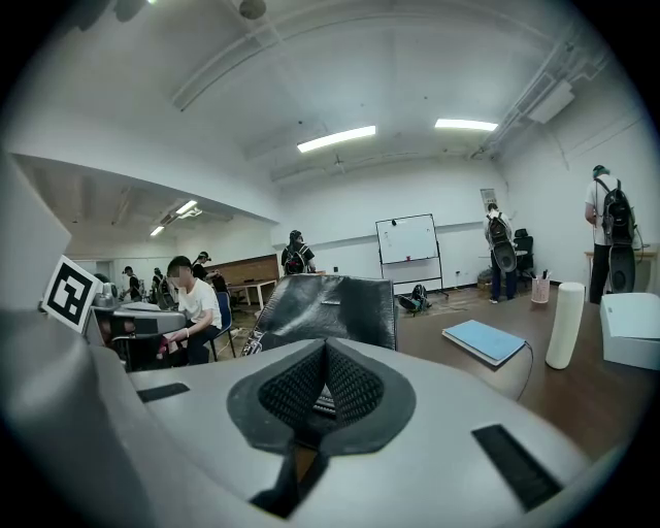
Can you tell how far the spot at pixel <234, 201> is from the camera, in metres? 2.376 m.
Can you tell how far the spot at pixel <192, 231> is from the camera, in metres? 5.010 m.
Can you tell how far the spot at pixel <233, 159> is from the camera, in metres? 2.279 m.
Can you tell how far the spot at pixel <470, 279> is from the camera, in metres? 2.802 m.
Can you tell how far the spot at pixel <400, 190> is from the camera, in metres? 3.160 m.
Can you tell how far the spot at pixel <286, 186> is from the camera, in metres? 3.846 m.
